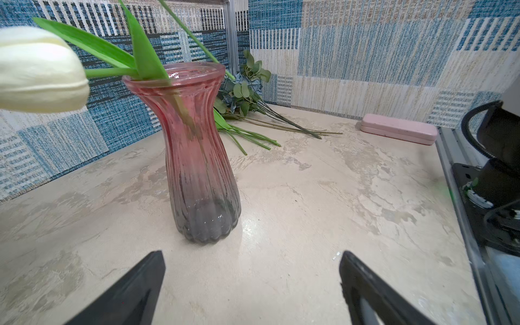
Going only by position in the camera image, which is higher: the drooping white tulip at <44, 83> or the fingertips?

The drooping white tulip at <44, 83>

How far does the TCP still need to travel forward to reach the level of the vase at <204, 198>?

0.124 metres

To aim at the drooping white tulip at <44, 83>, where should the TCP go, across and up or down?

Left: 0.096 metres and up: 0.079 metres

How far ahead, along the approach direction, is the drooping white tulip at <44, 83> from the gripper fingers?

0.031 metres

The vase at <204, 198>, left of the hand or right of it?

Left

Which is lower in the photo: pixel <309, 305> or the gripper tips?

Pixel <309, 305>

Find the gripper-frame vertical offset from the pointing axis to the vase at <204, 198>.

Down: 0.059 metres

